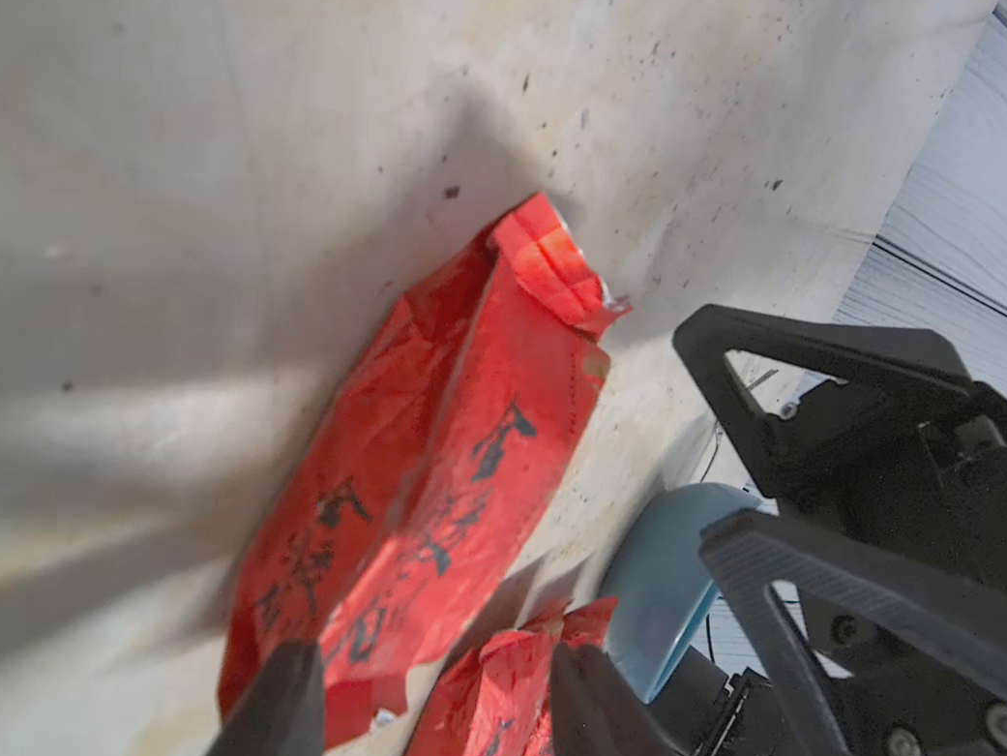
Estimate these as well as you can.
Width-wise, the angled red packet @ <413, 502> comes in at 1.6 in.
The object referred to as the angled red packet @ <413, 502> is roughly 2.9 in long.
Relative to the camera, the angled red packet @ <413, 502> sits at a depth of 3.6 in.
